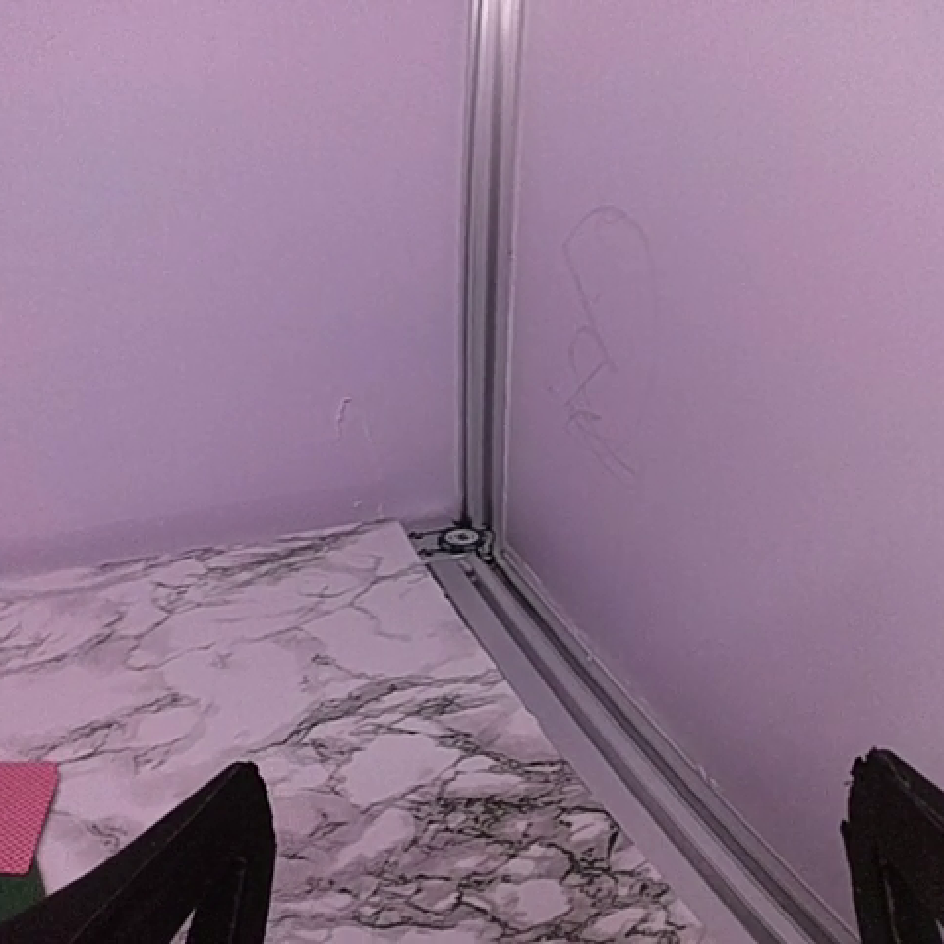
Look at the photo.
the red-backed card seen at x=18, y=801 alignment move from the gripper's centerline ... left 25.0 centimeters, down 14.7 centimeters
the red-backed card seen at x=18, y=801 distance along gripper axis ... 6.8 centimeters
